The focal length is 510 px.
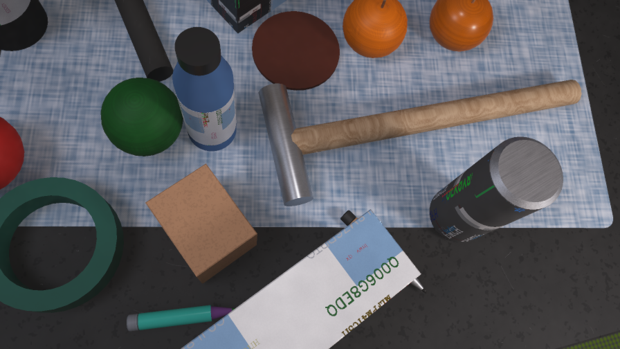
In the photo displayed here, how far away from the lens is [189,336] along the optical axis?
1.375 feet

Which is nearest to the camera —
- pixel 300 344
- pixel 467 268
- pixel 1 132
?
pixel 300 344

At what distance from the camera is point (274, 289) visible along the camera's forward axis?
1.127 feet

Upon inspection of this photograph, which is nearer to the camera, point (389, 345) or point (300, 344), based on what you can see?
point (300, 344)

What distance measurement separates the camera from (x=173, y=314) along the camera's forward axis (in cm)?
41.1

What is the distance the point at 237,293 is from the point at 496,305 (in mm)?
229

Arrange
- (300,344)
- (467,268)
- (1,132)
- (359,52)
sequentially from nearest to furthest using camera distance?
(300,344)
(1,132)
(467,268)
(359,52)

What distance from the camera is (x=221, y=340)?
330 millimetres

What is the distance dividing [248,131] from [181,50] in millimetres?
148

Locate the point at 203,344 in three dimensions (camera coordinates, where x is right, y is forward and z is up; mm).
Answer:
(-69, 328, -109)

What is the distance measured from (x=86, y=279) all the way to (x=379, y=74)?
1.070ft

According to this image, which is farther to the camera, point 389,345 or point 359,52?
point 359,52

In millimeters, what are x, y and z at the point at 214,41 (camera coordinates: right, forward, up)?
(-64, 345, 89)

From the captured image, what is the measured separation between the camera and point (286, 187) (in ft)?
1.452

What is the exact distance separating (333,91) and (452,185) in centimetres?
15.4

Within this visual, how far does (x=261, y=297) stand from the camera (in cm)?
34.1

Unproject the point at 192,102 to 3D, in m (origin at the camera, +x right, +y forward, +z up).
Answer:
(-0.087, 0.375, 0.053)

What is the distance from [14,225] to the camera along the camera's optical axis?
424mm

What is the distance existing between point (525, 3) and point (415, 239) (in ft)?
0.984

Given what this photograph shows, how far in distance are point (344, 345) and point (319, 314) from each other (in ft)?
0.343

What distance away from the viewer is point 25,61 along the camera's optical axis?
475 mm

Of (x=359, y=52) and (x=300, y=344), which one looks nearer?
(x=300, y=344)

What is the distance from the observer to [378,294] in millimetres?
350
